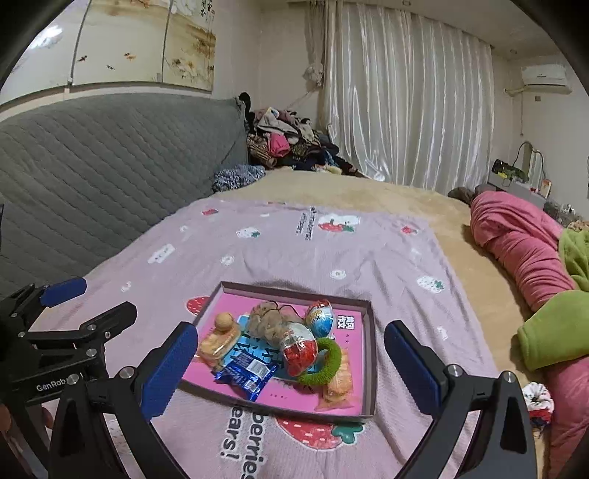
How much further from the camera does the spot at (124, 109) appear to be than the spot at (182, 413) (m)? A rough figure will do.
0.31
How far off is the spot at (271, 205) from whoever took this picture (m)? A rough figure will do.
0.88
How far from the camera would you say the spot at (347, 180) is (m)? A rough figure will do.
1.36
